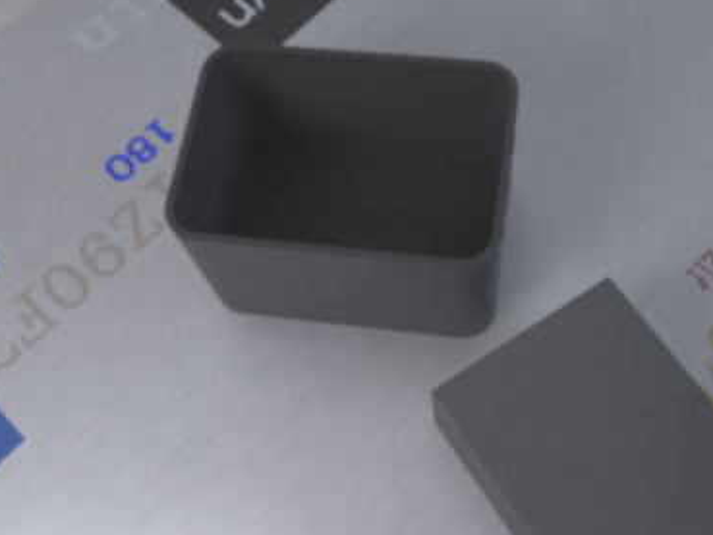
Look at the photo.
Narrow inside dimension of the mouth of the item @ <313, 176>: 68 mm
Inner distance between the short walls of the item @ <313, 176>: 99 mm
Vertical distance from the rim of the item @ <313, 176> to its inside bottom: 58 mm
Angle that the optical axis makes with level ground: 65°
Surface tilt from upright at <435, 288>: 0°
